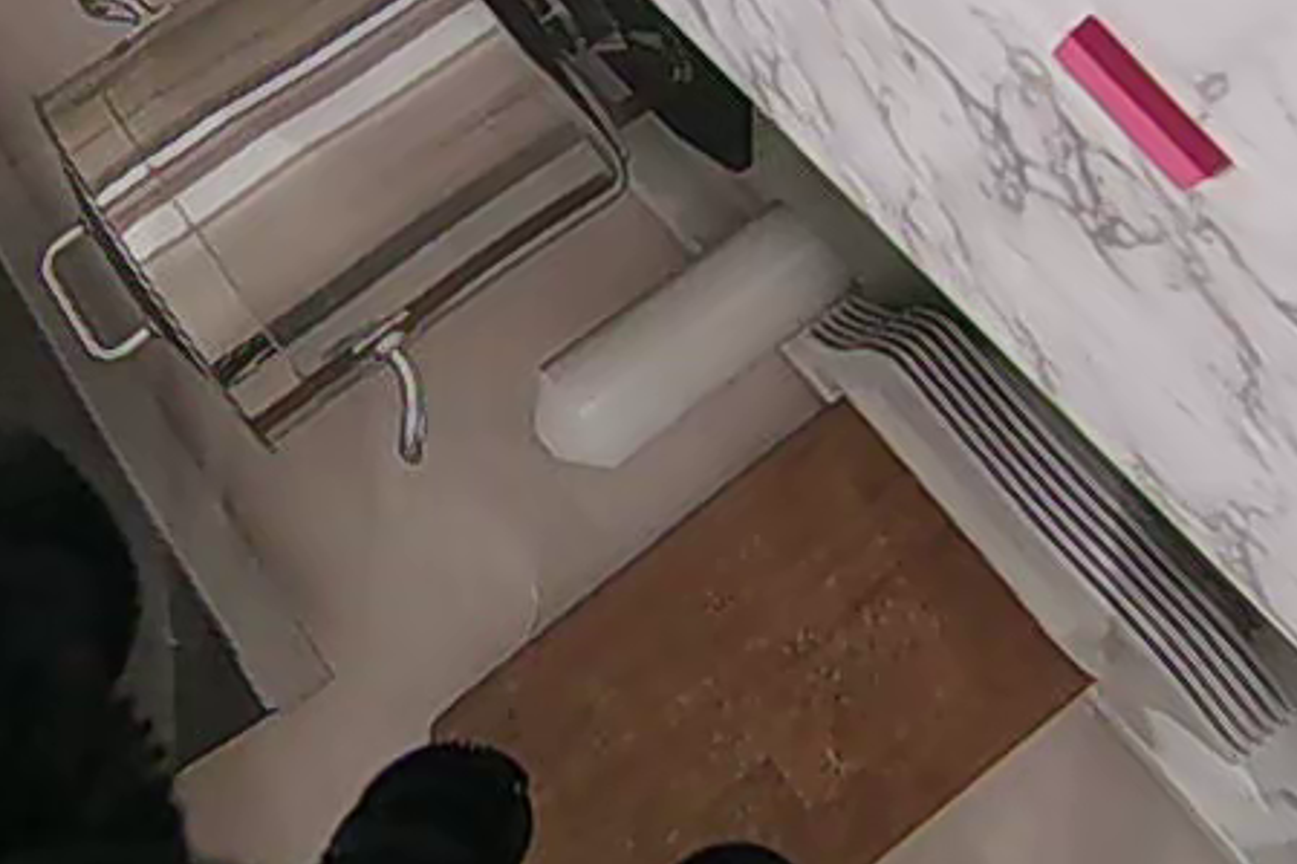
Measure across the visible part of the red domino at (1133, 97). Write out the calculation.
Real size ≈ 4.3 cm
Opposite edges: (1073, 33), (1209, 178)
Apparent size = √((1209 − 1073)² + (178 − 33)²) = 199 px
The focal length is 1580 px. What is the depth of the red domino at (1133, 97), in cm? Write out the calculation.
Distance = focal length × real size ÷ apparent size = 1580 × 4.3 ÷ 199 = 34.1 cm
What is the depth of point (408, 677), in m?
0.714
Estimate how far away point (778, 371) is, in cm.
73.9
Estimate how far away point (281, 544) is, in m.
0.746
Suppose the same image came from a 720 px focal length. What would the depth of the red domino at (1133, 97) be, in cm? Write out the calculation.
Distance = focal length × real size ÷ apparent size = 720 × 4.3 ÷ 199 = 15.6 cm
